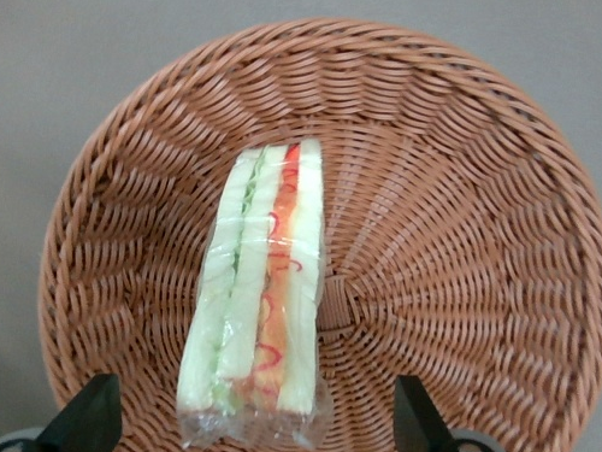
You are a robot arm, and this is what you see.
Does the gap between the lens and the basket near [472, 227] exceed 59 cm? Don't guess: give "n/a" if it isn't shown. No
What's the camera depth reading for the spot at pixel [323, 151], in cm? The camera is 27 cm from the spot at pixel [323, 151].
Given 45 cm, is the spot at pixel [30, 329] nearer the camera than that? Yes
